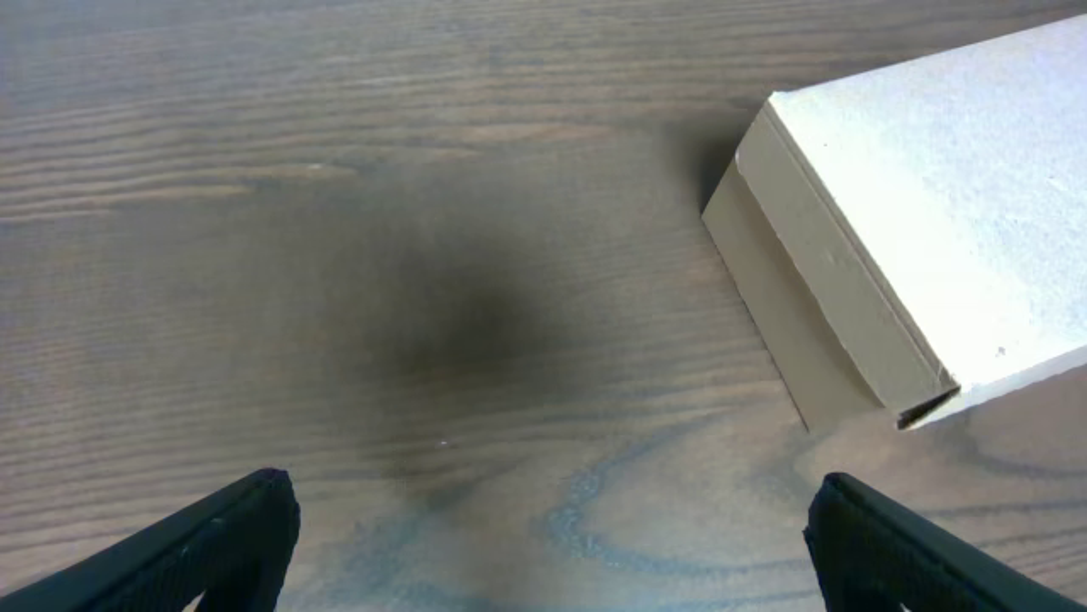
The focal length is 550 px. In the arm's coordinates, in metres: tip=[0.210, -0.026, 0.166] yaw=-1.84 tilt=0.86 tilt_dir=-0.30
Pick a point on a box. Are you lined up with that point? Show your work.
Box: at (895, 215)
Spot straight below the gripper: (530, 526)
Gap right in the picture ~ 0.134 m
Gap up in the picture ~ 0.108 m
Picture right, in the arm's axes = (cos(yaw), sin(yaw)) = (cos(-1.84), sin(-1.84)) = (-0.266, -0.964)
Picture up, in the arm's axes = (-sin(yaw), cos(yaw)) = (0.964, -0.266)
Move = gap right * picture right + gap up * picture up = 0.134 * (-0.266, -0.964) + 0.108 * (0.964, -0.266) = (0.068, -0.158) m
Goal = tip + move = (0.210, -0.026) + (0.068, -0.158) = (0.278, -0.184) m
Length of the move = sqrt(0.068**2 + (-0.158)**2) = 0.172 m
Lined up (within 0.02 m)? 0.172 >= 0.02, so no
